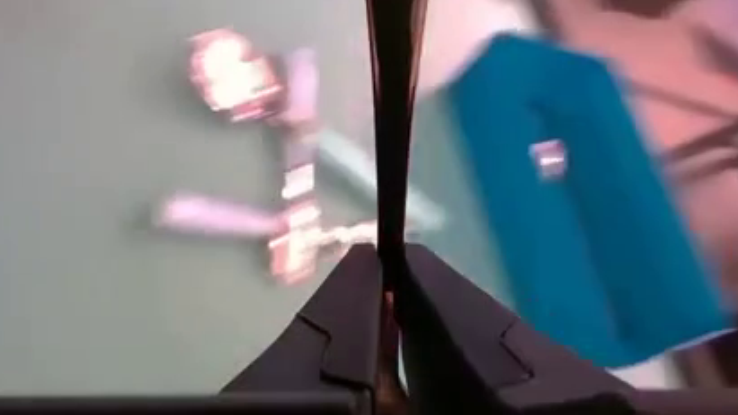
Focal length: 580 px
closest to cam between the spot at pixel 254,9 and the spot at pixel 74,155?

the spot at pixel 74,155

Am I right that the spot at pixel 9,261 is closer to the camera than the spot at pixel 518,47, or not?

yes

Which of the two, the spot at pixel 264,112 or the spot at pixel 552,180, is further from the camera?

the spot at pixel 552,180

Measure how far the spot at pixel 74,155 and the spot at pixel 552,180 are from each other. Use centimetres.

~39.6 centimeters

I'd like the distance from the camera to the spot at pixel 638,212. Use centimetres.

~52.8 centimeters

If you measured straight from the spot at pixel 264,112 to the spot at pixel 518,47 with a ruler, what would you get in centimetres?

~22.6 centimeters

